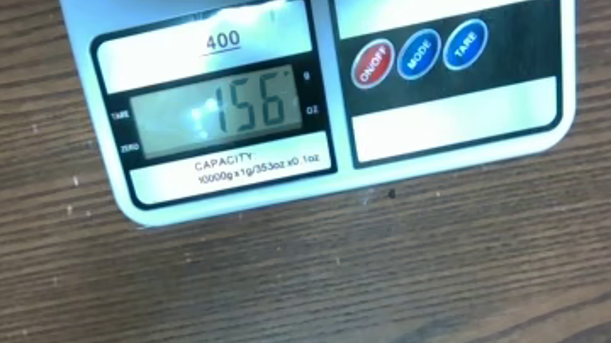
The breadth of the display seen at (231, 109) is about 20 mm.
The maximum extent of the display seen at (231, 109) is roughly 52 mm.
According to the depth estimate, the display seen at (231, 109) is 174 mm from the camera.
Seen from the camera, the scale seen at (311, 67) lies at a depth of 170 mm.
